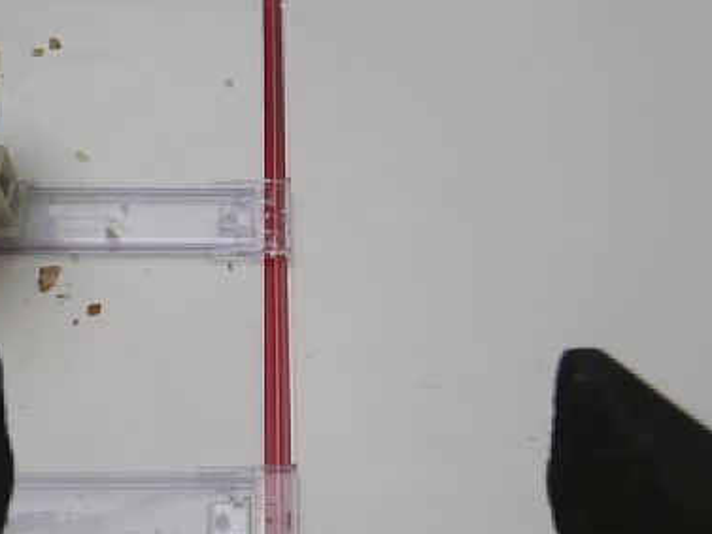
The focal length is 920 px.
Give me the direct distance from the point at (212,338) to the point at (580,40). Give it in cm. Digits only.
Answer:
25.3
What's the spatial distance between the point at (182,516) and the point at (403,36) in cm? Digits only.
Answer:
26.4
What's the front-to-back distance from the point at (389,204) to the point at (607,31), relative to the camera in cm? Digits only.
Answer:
6.9
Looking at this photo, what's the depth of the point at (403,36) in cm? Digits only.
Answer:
47.5
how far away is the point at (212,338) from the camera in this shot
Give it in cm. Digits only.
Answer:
37.6
